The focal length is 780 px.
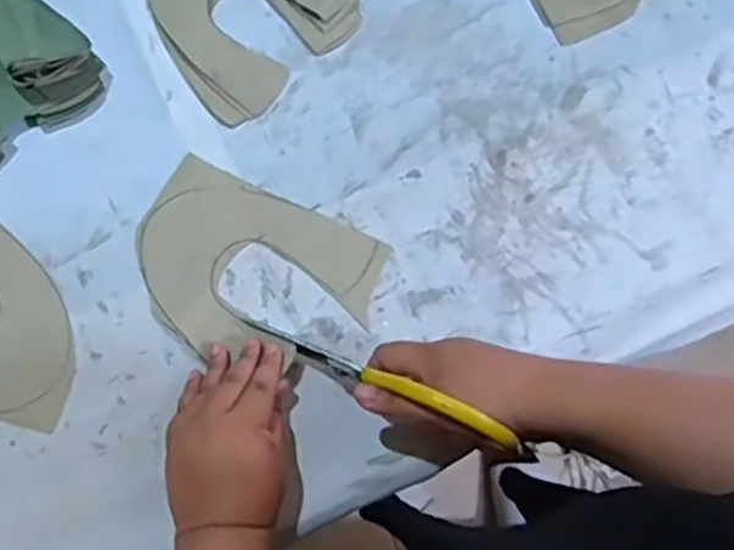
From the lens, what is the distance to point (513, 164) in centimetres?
67.5

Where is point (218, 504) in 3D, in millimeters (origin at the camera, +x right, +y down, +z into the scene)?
(-98, 150, 504)

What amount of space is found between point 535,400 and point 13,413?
1.215 feet

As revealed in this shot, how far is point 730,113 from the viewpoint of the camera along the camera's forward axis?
0.721 m

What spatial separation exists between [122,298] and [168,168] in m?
0.116

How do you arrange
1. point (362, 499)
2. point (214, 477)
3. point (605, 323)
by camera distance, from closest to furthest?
point (214, 477) < point (362, 499) < point (605, 323)

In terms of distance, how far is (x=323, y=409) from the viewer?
59.4 centimetres

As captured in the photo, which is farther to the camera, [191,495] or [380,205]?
[380,205]

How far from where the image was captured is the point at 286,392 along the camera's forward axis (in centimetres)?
56.9

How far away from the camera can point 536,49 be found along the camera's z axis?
28.09 inches

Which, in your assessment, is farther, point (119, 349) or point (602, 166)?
point (602, 166)

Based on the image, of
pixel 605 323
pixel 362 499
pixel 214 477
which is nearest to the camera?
pixel 214 477

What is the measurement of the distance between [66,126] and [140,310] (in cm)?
17.1

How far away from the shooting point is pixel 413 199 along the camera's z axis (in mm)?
654

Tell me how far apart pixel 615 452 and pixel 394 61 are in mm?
376

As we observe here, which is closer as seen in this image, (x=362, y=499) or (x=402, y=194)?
(x=362, y=499)

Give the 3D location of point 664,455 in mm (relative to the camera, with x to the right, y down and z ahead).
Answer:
(164, 102, 475)

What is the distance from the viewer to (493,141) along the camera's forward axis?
679 millimetres

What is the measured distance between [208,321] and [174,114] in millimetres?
182

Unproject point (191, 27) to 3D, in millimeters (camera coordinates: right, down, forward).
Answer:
(-152, -215, 664)

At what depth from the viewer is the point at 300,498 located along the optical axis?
57.2 centimetres

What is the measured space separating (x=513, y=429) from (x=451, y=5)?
400 millimetres

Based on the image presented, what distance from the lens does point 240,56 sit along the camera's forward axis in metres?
0.666
